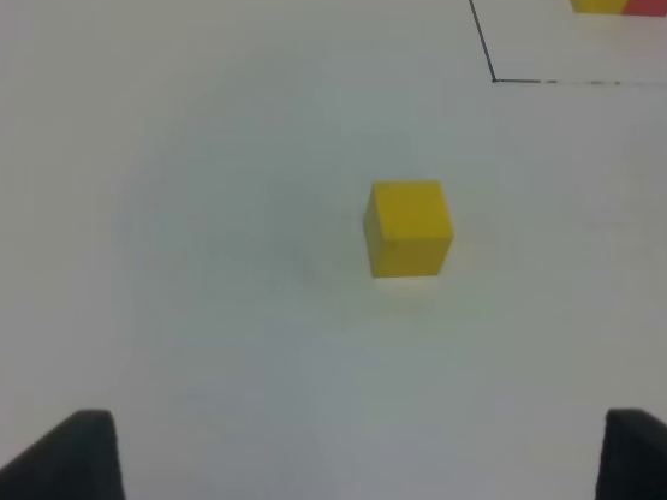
* **extra depth of pixel (103, 174) over the cube near (408, 228):** 0.057 meters
